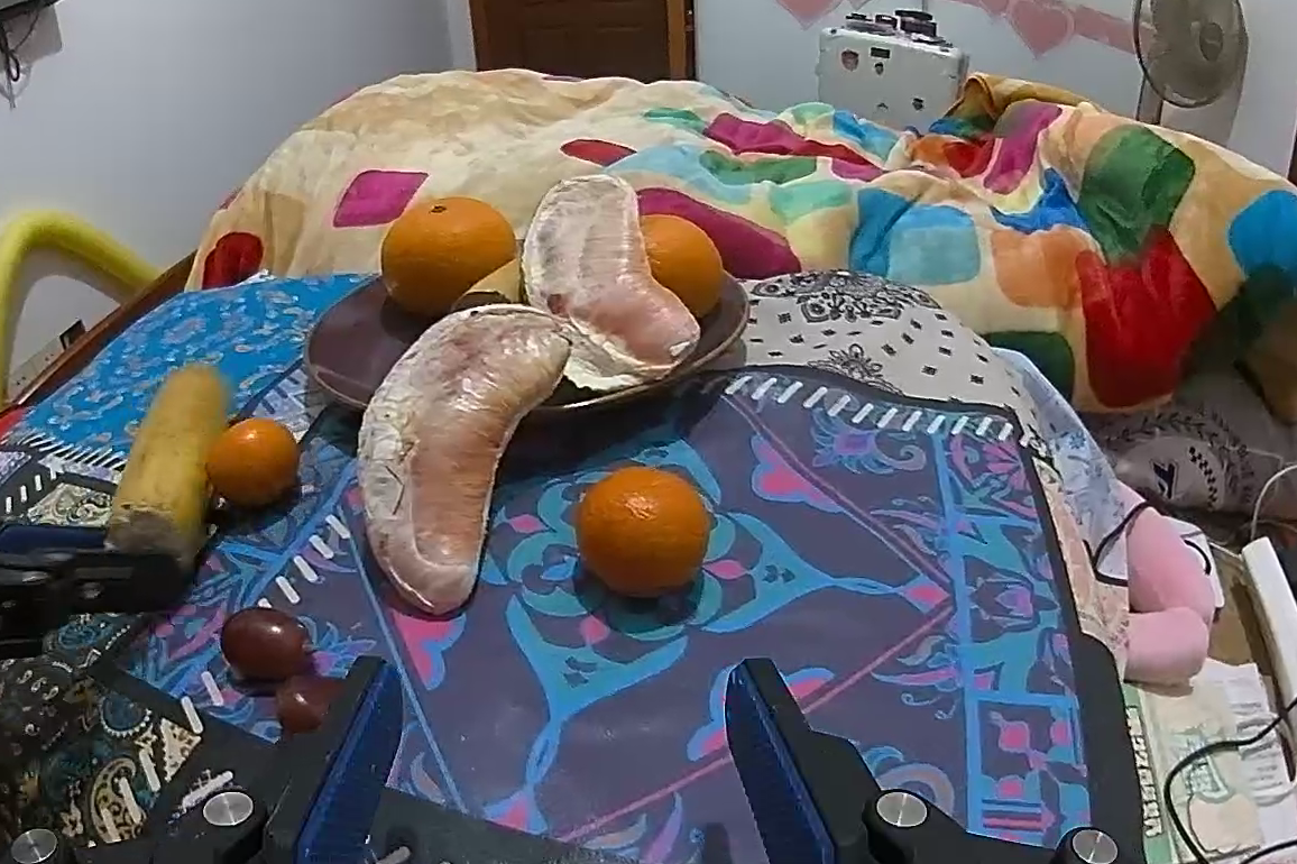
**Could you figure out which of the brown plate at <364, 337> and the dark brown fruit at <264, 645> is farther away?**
The brown plate

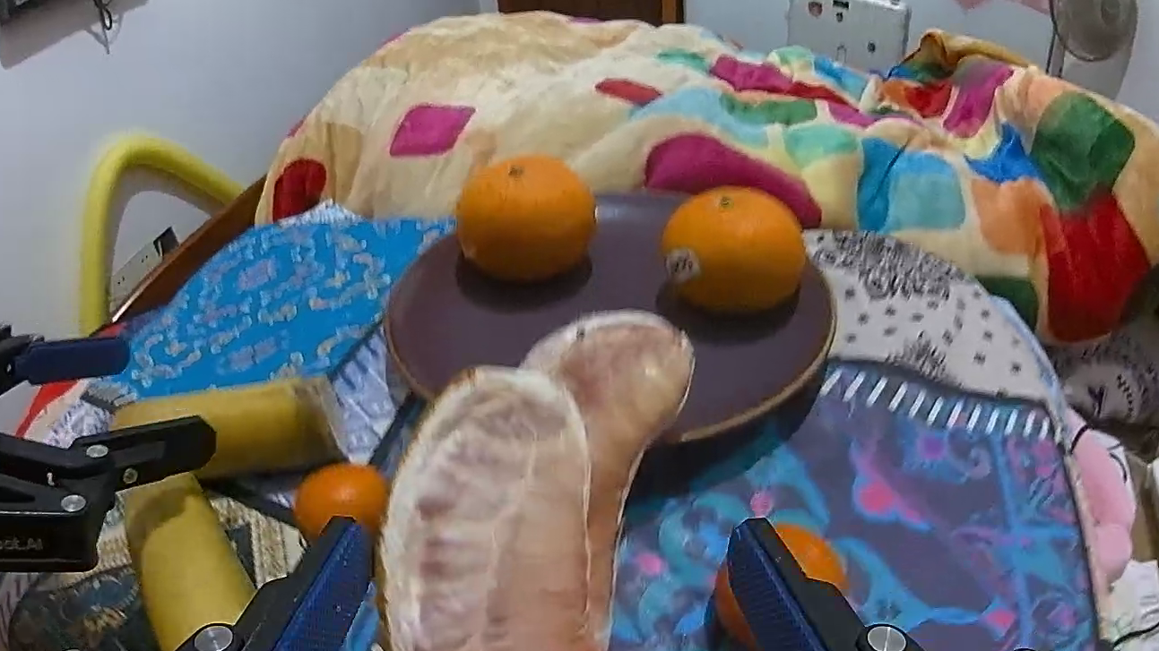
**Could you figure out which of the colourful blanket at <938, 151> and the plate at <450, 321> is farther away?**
The colourful blanket

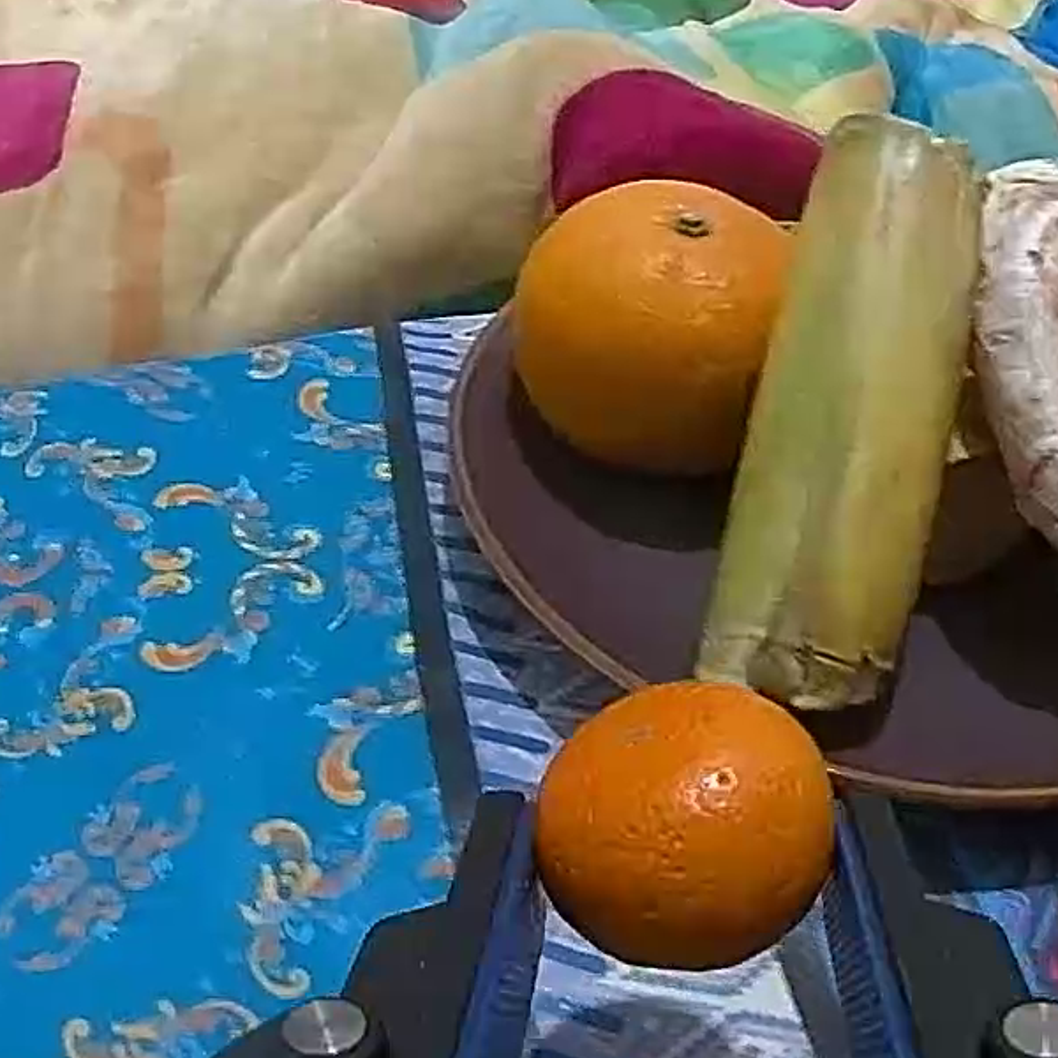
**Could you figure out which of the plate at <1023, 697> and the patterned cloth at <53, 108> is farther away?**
The patterned cloth

